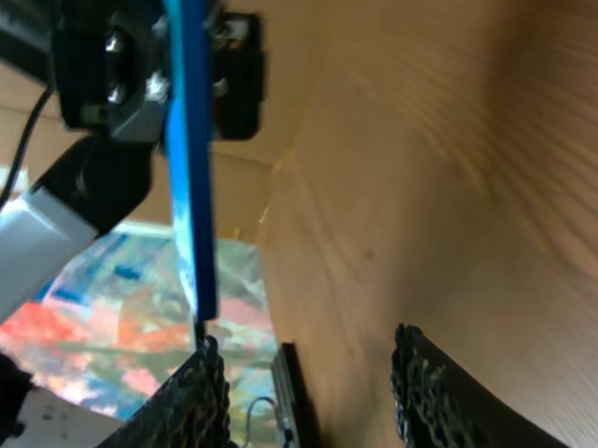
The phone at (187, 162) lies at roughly 11.3 centimetres from the camera.
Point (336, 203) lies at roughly 58.8 centimetres from the camera.
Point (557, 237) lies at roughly 27.3 centimetres from the camera.
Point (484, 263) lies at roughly 32.6 centimetres from the camera.
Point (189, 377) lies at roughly 7.6 centimetres from the camera.
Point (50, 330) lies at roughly 104.7 centimetres from the camera.
